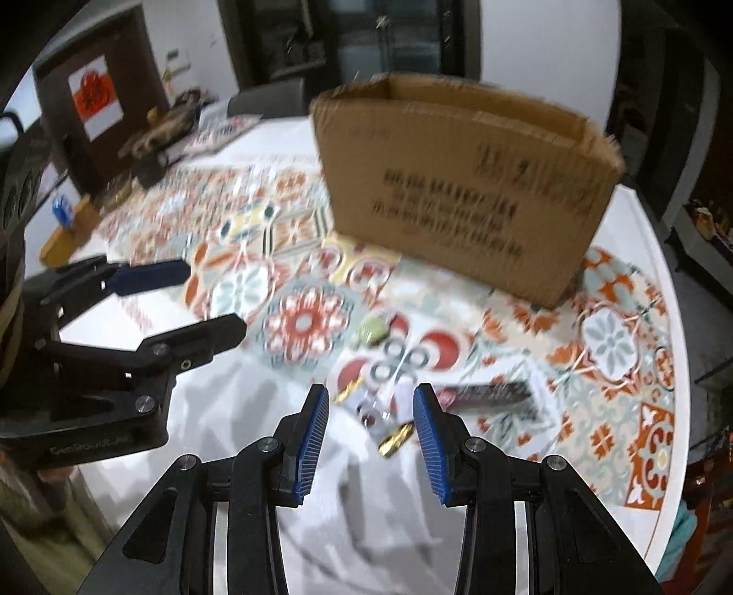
**Question:** the camera and the long bar wrapper at 486,392 less than 30 centimetres apart?
**Answer:** Yes.

**Question:** Straight-line distance, pixel 297,357 to the long bar wrapper at 486,392? No need to be exact. Say it as you would aloud.
**Answer:** Fifteen centimetres.

**Question:** From the camera, how far is the small round packet at 372,331? No need to be exact. Say it as you would aloud.
**Answer:** Twenty-two centimetres.

**Question:** From the camera, how far is the white wrapper at 403,396? No need to be exact. Say it as you would aloud.
**Answer:** Nineteen centimetres.

**Question:** Tell me whether pixel 297,357 is closer to the camera than pixel 242,301.
**Answer:** Yes.

**Question:** closer one? pixel 391,184 / pixel 409,277
**Answer:** Pixel 391,184.

